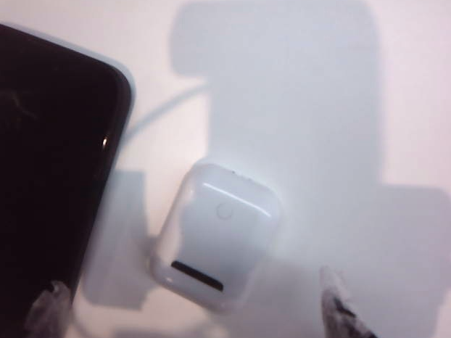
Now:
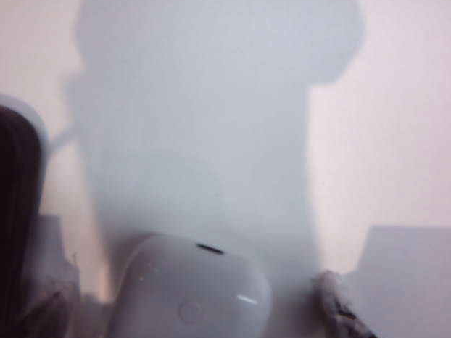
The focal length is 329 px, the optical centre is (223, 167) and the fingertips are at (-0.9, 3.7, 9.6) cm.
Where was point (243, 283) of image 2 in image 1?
[262, 200]
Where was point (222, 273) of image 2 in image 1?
[249, 191]
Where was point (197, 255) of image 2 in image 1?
[233, 177]
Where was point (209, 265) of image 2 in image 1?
[240, 184]
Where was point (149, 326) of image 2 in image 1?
[193, 219]
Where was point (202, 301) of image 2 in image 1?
[232, 206]
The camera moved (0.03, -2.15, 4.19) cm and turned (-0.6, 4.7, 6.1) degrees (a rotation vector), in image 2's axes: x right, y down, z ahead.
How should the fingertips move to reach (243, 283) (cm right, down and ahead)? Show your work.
Same point in image 1: (262, 200)
Lens distortion: small
With the camera's turn undone = (262, 200) rotated by (0.6, -4.7, -6.1) degrees = (238, 193)
Shift in y = 193 - 283 = -90 px
Pixels from centre = 193 - 167 = 26 px
Depth = (focal length * move down - pixels from centre * move ahead) / shift = (329 * (-2.15) - 26 * 4.19) / (-90) = (-707.35 - 108.94) / (-90) = -816.29 / (-90) = 9.1 cm
Right of the camera = (x - centre x) * depth / focal length = (243 - 223) * 9.1 / 329 = 0.6 cm
Down from the camera = (y - centre y) * depth / focal length = (283 - 167) * 9.1 / 329 = 3.2 cm
Offset = (right, down, depth) - fingertips = (0.6, 3.2, 9.1) - (-0.9, 3.7, 9.6) = (1.5, -0.5, -0.5) cm
Is that point where the fingertips would close? yes
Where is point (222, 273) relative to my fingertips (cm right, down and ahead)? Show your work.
Same point in image 1: (249, 191)
Lens distortion: small
With the camera's turn undone = (249, 191) rotated by (0.6, -4.7, -6.1) degrees = (224, 186)
Shift in y = 186 - 273 = -87 px
Pixels from centre = 186 - 167 = 19 px
Depth = (focal length * move down - pixels from centre * move ahead) / shift = (329 * (-2.15) - 19 * 4.19) / (-87) = (-707.35 - 79.61) / (-87) = -786.96 / (-87) = 9.0 cm
Right of the camera = (x - centre x) * depth / focal length = (222 - 223) * 9.0 / 329 = 0.0 cm
Down from the camera = (y - centre y) * depth / focal length = (273 - 167) * 9.0 / 329 = 2.9 cm
Offset = (right, down, depth) - fingertips = (0.0, 2.9, 9.0) - (-0.9, 3.7, 9.6) = (0.9, -0.8, -0.6) cm
Is that point where the fingertips would close? yes
